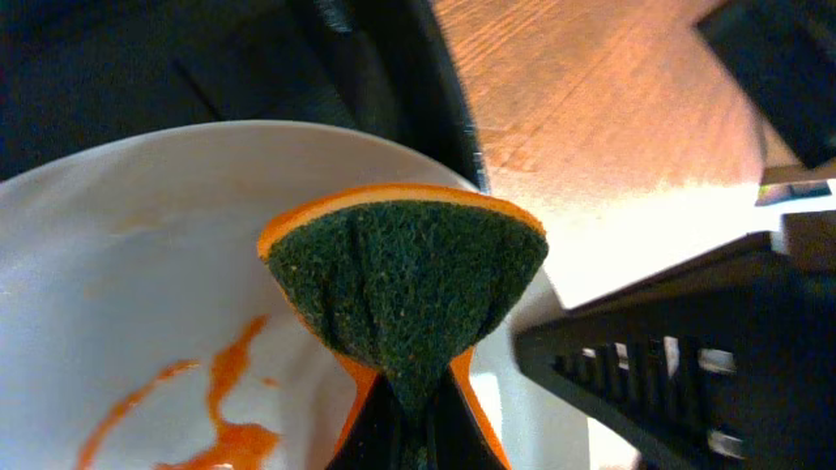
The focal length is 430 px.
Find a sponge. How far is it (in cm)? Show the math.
Pixel: (405, 261)
Edge pixels: (320, 200), (487, 332)
Apparent size = √((487 - 320)² + (332 - 200)²) = 213 px
Physical size ≈ 4.2 cm
Depth = focal length · physical size / apparent size = 430 · 4.2 / 213 = 8.5 cm
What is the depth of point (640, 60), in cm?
30.5
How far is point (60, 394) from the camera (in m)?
0.086
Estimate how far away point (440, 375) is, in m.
0.082
